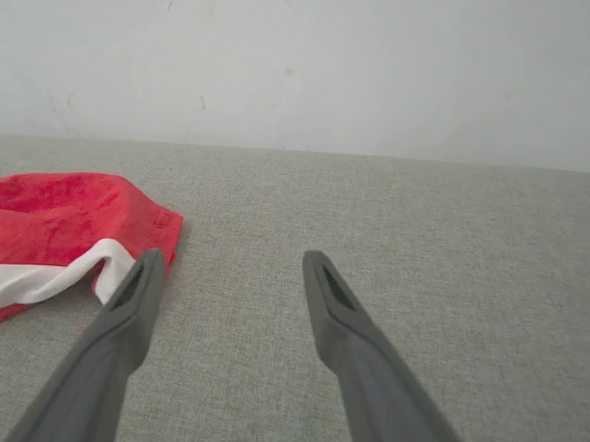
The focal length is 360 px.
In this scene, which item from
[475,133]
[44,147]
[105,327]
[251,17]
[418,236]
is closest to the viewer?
[105,327]

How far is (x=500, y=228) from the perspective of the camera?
28.8 cm

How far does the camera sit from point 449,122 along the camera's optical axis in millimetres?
499

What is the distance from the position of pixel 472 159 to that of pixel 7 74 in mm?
716

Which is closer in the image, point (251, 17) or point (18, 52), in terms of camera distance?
point (251, 17)

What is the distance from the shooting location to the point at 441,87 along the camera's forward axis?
18.74 inches

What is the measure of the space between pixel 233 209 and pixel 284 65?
0.274m

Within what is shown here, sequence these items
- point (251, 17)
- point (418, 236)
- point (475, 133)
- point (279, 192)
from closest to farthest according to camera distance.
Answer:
point (418, 236) < point (279, 192) < point (251, 17) < point (475, 133)

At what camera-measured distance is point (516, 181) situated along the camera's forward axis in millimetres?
359

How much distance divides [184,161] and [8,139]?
25.7 centimetres

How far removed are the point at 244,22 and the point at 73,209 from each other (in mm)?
348

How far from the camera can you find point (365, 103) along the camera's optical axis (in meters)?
0.498

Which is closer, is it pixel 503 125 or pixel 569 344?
pixel 569 344

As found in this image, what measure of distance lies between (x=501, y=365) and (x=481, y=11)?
0.388 metres

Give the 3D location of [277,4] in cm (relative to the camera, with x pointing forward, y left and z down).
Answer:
(44.3, 2.2, -25.6)

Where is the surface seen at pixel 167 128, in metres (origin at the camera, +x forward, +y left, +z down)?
(0.557, 0.198, -0.146)

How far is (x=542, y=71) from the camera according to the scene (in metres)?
0.451

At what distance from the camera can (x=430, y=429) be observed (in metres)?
0.062

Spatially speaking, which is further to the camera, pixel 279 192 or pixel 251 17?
pixel 251 17

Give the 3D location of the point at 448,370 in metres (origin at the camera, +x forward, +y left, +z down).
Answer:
(0.186, -0.075, 0.074)

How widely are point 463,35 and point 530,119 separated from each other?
5.33 inches

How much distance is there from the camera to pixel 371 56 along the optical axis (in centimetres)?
46.5

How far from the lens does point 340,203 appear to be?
304mm
